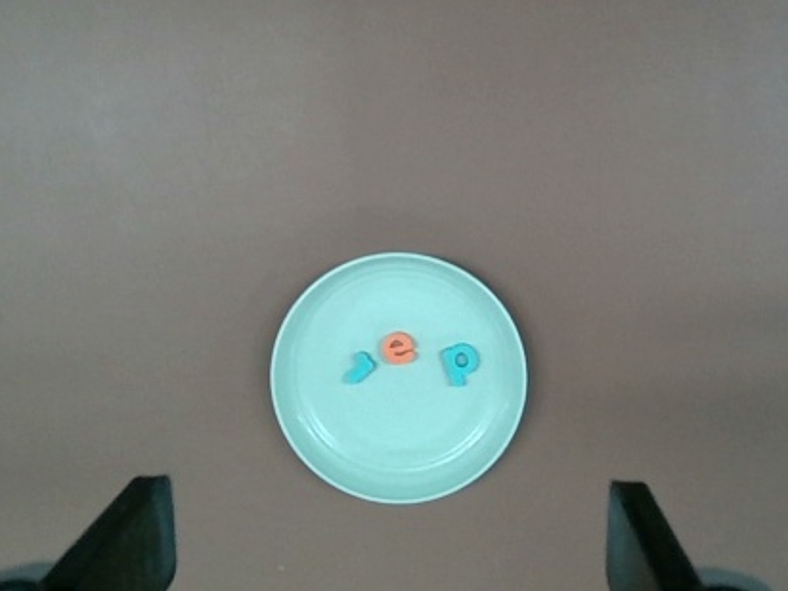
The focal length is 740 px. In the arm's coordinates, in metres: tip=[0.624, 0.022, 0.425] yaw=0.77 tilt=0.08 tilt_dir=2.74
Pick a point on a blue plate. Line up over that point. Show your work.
Blue plate: at (396, 358)
Spot straight below the gripper: (445, 282)
Offset right in the image: about -0.039 m
Offset up in the image: about -0.061 m
Image right, in the arm's axes = (cos(yaw), sin(yaw)) = (cos(0.77), sin(0.77)) = (0.718, 0.696)
Image up, in the arm's axes = (-sin(yaw), cos(yaw)) = (-0.696, 0.718)
Move = offset right * image right + offset up * image up = -0.039 * (0.718, 0.696) + (-0.061) * (-0.696, 0.718) = (0.014, -0.071) m
Target = tip + move = (0.624, 0.022) + (0.014, -0.071) = (0.638, -0.049) m
Distance to move = sqrt(0.014^2 + (-0.071)^2) = 0.072 m
Lined up before the move (within 0.02 m)? 0.072 >= 0.02, so no
